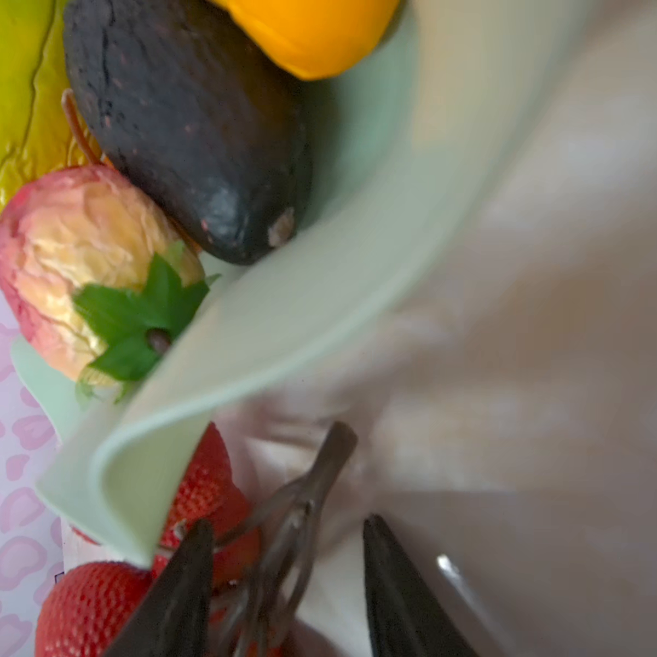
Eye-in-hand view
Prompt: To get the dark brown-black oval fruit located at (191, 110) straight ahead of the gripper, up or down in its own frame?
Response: Up

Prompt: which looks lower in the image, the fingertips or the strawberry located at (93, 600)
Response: The strawberry located at (93, 600)

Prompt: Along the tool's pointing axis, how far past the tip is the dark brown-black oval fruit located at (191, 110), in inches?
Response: 1.0 inches

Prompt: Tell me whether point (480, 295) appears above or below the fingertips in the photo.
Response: Above

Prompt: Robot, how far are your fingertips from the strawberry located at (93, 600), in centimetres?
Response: 5.7 centimetres

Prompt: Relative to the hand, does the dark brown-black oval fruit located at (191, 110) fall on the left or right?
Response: Left

